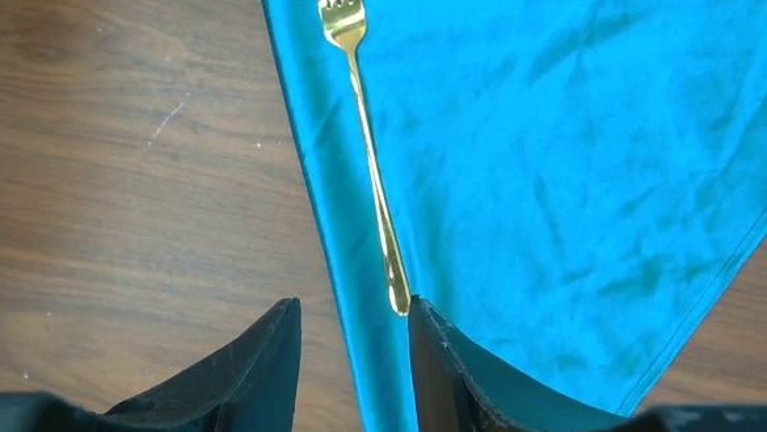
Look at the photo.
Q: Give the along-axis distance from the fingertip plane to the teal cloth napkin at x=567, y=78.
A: ~0.167 m
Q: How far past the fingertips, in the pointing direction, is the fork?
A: ~0.204 m
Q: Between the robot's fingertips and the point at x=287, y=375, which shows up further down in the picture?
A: the point at x=287, y=375
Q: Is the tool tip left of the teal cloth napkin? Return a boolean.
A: true
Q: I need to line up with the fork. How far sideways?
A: left: 0.009 m
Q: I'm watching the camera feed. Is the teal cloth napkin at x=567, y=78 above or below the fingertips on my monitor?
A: above
